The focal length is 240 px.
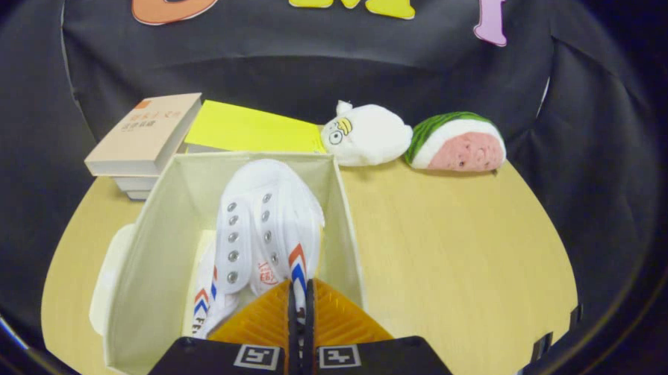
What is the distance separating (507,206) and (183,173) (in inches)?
25.74

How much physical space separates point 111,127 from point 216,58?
45.0cm

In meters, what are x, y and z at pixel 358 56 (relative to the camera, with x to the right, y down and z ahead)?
(0.079, -0.405, 0.558)

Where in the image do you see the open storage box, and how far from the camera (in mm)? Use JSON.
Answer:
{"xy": [148, 259], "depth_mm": 159}

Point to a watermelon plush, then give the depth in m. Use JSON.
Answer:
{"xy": [461, 143], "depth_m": 0.460}

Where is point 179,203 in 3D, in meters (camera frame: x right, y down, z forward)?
(-0.177, 0.022, 0.236)

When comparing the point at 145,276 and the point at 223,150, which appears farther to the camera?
the point at 223,150

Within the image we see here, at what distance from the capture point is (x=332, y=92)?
0.632 metres

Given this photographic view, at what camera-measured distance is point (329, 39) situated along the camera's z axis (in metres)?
0.509

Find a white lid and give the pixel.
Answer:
[107,281]

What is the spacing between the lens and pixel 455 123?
0.455 m

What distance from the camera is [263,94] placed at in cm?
59.7

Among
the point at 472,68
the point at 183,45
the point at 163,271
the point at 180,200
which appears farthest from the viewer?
the point at 472,68

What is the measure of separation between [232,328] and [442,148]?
498 mm

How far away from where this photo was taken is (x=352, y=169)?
1.581 ft

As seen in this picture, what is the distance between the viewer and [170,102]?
1.339 feet

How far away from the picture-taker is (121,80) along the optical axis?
40.8cm

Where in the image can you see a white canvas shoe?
[263, 221]

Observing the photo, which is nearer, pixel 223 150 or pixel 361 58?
pixel 223 150

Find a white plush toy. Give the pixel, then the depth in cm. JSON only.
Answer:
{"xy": [364, 134], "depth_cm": 43.5}

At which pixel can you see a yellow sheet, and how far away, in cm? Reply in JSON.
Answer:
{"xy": [252, 128], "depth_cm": 42.2}

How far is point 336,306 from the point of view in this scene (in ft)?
0.360

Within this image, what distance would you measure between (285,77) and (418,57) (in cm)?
39.5
